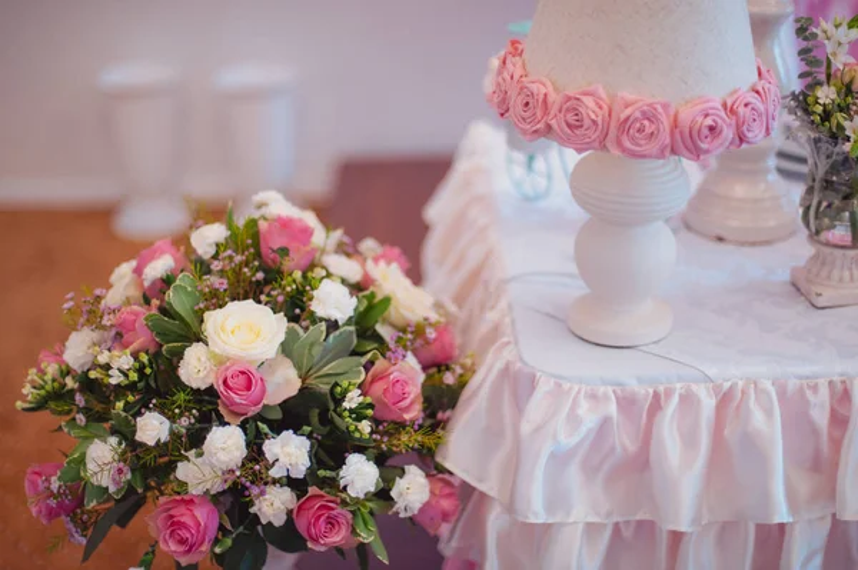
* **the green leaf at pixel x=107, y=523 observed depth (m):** 1.30
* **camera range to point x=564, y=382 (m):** 1.28
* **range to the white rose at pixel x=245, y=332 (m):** 1.24
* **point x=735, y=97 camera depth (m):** 1.20
